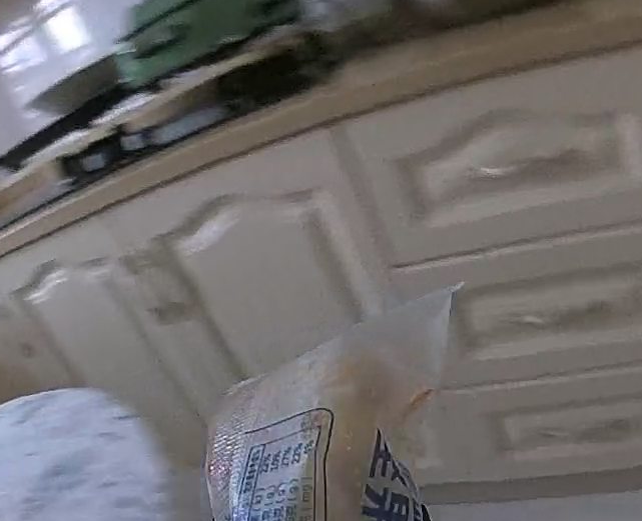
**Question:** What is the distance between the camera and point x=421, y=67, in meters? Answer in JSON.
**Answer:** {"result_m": 0.686}

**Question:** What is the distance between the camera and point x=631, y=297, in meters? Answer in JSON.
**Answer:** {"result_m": 0.748}

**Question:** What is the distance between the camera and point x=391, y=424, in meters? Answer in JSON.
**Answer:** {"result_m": 0.092}

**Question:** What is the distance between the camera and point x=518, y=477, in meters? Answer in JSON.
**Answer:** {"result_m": 0.979}

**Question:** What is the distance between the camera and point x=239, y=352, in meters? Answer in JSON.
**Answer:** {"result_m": 1.011}

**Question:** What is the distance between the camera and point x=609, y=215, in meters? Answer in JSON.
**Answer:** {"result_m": 0.702}

